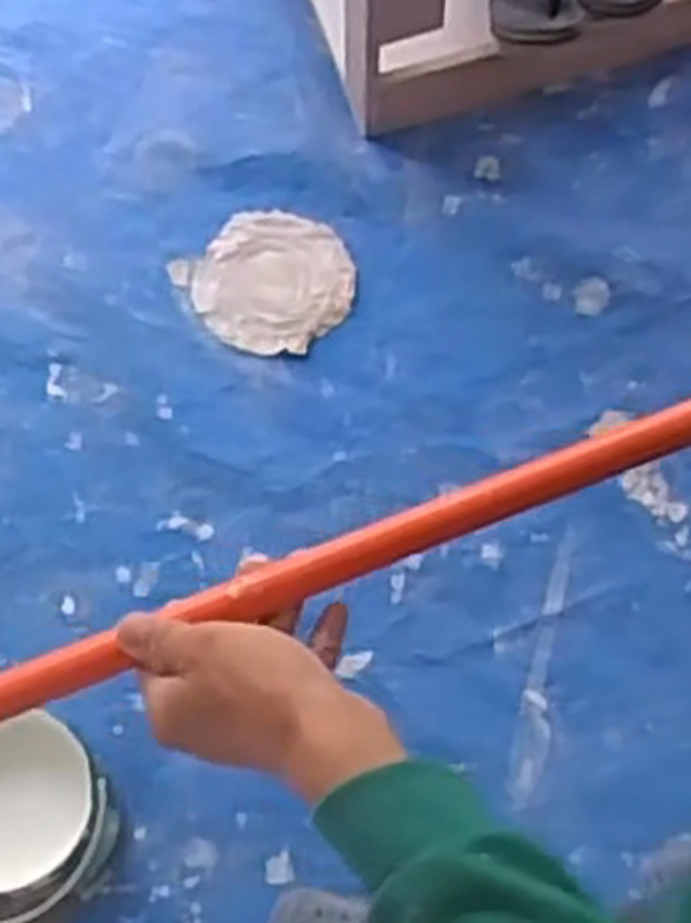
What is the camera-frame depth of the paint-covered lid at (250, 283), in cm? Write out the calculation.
Edge pixels: (207, 331), (337, 233)
Real size across the view ≈ 18.8 cm
Size in the image = sqrt((337 - 207)^2 + (331 - 233)^2) = 163 px
Focal length ≈ 1340 px
Distance = focal length * real size / size in the image = 1340 * 18.8 / 163 = 154.6 cm
